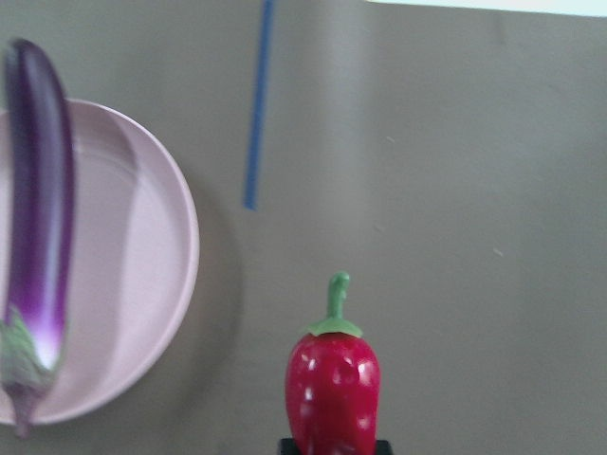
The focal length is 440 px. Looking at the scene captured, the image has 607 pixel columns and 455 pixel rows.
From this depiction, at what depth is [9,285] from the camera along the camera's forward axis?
293mm

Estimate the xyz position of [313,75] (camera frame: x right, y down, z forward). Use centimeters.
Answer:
(0.8, -12.7, 36.3)

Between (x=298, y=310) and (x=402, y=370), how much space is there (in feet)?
0.268

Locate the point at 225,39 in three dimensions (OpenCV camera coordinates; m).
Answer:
(-0.067, -0.163, 0.377)

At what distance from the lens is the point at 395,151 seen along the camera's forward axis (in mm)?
342

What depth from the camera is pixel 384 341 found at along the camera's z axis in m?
0.305

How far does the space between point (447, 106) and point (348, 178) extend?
9.9cm

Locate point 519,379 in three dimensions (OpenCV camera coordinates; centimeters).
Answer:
(14.4, 10.0, 29.5)

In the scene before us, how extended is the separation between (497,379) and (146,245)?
0.262 m

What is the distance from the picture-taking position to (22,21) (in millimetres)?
394

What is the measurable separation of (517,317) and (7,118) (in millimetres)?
412

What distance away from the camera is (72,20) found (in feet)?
1.283

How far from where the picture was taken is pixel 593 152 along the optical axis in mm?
334

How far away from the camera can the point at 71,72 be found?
0.376 meters

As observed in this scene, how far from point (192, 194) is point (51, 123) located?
0.109 meters

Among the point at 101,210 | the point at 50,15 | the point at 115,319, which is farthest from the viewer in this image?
the point at 50,15

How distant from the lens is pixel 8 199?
1.111 ft

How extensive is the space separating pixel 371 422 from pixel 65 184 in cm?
28.6

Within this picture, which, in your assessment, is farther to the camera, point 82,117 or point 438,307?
point 82,117

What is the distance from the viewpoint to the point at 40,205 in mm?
303

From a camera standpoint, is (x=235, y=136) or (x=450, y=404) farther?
(x=235, y=136)

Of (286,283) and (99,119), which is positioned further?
(99,119)

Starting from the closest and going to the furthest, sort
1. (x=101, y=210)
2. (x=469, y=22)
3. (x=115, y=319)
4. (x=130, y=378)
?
1. (x=130, y=378)
2. (x=115, y=319)
3. (x=101, y=210)
4. (x=469, y=22)
